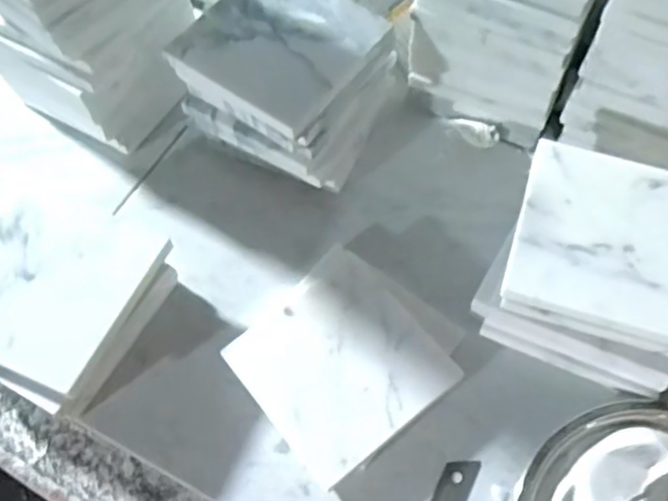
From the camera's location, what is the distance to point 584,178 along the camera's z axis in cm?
35.8

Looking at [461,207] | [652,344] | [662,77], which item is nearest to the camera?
[652,344]

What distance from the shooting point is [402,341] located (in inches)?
15.10

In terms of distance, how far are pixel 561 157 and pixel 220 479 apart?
26.3cm

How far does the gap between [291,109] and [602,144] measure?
204mm

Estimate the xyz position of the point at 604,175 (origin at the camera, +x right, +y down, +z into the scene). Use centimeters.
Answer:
(15.0, -4.1, 35.9)

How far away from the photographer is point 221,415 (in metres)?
0.39

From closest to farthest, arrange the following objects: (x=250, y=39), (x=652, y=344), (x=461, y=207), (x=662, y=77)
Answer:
(x=652, y=344), (x=662, y=77), (x=250, y=39), (x=461, y=207)

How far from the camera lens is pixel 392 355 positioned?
379 millimetres

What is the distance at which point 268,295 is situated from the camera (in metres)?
0.42

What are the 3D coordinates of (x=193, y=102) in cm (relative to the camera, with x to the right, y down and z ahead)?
(-9.1, -9.6, 44.1)

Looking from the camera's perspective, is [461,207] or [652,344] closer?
[652,344]

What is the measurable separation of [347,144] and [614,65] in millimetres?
173

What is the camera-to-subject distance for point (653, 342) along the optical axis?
32.4 cm

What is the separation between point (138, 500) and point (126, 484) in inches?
0.45

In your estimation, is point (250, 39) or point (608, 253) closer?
point (608, 253)

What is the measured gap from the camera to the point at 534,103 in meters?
0.42

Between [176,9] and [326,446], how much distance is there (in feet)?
0.93

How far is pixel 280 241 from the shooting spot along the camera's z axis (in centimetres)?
44.4

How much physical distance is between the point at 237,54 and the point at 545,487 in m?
0.29

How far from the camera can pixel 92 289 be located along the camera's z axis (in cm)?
37.5

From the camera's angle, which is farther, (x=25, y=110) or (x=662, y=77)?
(x=25, y=110)

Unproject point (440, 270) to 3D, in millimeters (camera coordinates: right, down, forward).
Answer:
(68, 13, 422)
